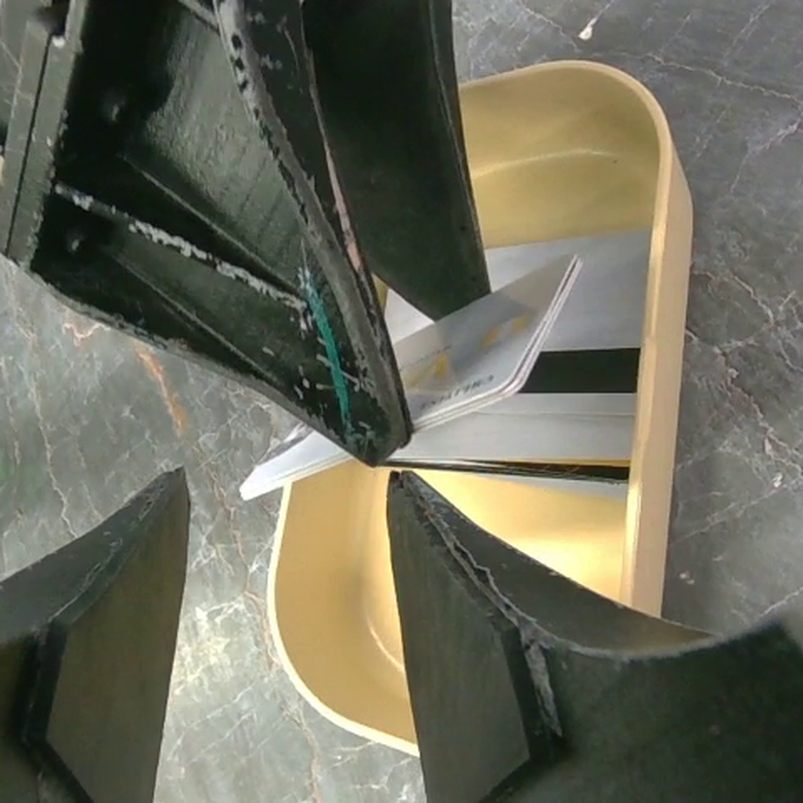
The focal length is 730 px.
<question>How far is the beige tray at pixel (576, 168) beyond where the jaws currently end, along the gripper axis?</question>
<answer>4.8 in</answer>
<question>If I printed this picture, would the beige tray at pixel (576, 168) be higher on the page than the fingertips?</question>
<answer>yes</answer>
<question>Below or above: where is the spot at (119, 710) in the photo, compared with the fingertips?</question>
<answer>below</answer>
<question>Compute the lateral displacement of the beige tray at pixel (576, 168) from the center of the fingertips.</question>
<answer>3.6 in to the right</answer>
